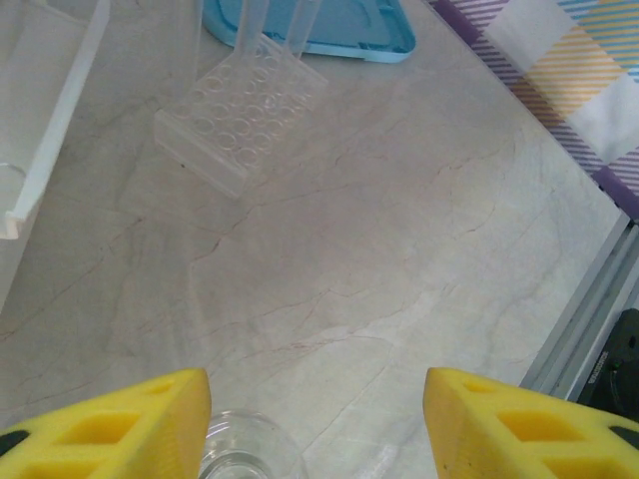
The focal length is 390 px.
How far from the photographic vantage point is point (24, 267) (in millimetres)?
230

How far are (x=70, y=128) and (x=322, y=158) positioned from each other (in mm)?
195

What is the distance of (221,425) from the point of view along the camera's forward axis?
233 mm

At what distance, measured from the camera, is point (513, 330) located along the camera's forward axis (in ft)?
1.13

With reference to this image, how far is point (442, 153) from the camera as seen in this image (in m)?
0.41

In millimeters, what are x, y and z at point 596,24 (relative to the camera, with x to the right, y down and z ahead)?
(352, -270, 483)

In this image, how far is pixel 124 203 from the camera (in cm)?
26.8

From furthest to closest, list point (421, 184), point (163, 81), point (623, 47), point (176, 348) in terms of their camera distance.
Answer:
1. point (623, 47)
2. point (421, 184)
3. point (163, 81)
4. point (176, 348)

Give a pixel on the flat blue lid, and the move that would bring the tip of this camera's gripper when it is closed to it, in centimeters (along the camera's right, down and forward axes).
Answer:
(329, 28), offset (1.7, -26.5, 32.8)

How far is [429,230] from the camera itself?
358 mm

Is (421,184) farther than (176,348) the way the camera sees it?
Yes

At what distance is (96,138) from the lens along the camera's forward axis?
0.28 meters

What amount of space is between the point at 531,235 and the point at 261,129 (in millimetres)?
298

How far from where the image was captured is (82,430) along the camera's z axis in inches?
2.67

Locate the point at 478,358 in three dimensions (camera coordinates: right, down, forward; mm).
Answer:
(134, 96, 318)

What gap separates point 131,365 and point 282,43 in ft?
1.04

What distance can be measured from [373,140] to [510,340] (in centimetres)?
22.0

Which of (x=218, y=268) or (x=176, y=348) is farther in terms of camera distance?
(x=218, y=268)

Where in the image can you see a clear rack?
(243, 121)
